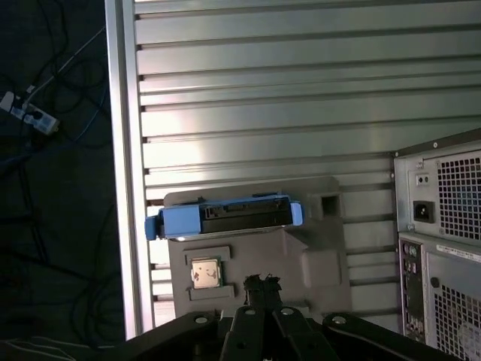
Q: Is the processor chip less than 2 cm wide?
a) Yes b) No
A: b
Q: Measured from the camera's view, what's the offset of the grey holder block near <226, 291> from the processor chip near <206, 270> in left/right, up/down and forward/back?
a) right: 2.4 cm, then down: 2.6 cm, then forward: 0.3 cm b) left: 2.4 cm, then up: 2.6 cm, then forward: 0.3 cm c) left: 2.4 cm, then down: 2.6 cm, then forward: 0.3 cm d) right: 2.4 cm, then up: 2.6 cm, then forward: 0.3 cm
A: a
